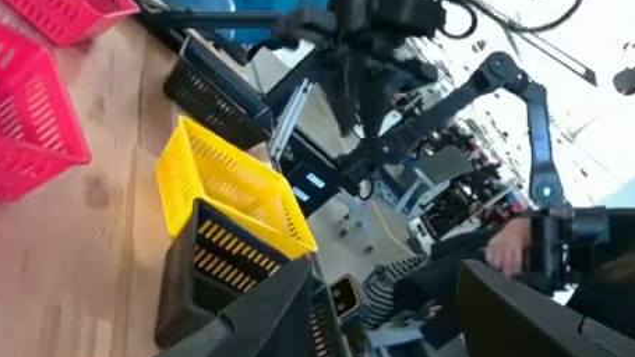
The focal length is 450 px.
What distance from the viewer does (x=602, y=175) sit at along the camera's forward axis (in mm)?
3277

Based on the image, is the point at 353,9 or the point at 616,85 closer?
the point at 353,9

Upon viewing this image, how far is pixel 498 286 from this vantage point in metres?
0.085

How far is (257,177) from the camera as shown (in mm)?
521

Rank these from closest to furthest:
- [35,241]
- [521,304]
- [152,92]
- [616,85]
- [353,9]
[521,304]
[35,241]
[353,9]
[152,92]
[616,85]

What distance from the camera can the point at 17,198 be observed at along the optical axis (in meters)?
0.288

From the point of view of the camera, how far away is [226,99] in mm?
606

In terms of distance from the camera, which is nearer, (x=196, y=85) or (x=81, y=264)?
(x=81, y=264)

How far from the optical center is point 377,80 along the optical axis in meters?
0.440

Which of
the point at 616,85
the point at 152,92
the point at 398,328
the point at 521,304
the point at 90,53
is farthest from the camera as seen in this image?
the point at 616,85

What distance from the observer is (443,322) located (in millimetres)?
1504

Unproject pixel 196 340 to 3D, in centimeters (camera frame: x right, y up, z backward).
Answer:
(-1.8, -2.4, -6.6)

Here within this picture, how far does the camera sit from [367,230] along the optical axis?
3.636m

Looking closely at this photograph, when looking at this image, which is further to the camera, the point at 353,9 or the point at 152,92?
the point at 152,92

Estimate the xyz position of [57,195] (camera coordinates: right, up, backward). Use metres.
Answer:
(-0.180, -0.013, -0.327)

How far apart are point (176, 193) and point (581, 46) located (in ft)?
11.954

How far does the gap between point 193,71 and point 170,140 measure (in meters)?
0.178

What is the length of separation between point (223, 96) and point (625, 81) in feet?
11.042

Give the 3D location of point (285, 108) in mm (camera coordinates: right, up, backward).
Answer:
(-53, 119, -783)

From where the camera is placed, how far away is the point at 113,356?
10.69 inches

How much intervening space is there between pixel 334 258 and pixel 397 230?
37.26 inches

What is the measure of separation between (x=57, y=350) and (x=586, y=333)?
26.7 centimetres

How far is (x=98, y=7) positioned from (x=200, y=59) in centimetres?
15.1
